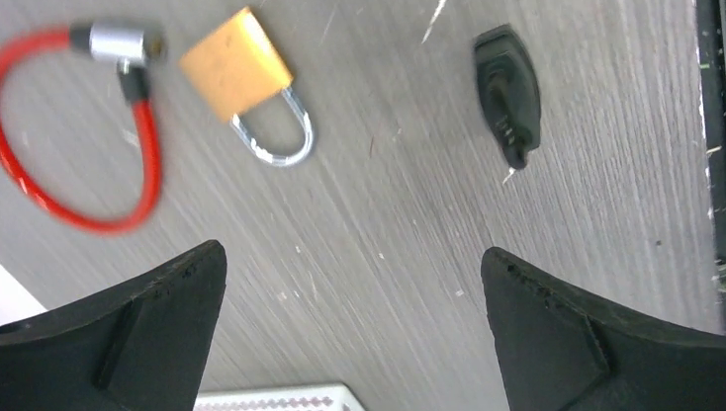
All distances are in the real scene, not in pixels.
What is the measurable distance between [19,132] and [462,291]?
0.413 metres

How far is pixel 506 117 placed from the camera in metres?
0.184

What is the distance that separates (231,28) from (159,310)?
205 millimetres

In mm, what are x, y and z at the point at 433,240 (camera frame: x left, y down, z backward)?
(-53, 26, -322)

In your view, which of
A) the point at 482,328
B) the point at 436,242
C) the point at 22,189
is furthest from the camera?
the point at 22,189

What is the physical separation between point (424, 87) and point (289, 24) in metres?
0.091

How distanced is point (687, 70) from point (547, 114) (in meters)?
0.069

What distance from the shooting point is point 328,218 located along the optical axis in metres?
0.337

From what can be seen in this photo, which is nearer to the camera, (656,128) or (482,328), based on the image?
(656,128)

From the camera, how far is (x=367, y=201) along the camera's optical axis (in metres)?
0.318

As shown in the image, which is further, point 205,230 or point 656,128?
point 205,230

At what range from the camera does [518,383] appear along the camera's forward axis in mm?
114

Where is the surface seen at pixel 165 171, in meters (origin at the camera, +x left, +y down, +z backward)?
(0.166, -0.029, -0.355)

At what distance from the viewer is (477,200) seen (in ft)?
0.963

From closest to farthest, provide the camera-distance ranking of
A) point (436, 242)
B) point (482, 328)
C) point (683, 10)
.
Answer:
point (683, 10) < point (436, 242) < point (482, 328)

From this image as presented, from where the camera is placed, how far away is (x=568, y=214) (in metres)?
0.282

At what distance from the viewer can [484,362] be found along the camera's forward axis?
383 mm

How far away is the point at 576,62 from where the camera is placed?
0.757ft

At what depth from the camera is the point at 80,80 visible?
1.066ft

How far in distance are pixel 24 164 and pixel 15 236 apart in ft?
0.419

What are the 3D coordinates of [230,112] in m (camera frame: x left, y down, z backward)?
(0.089, -0.063, -0.287)

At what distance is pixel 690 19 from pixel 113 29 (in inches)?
13.03
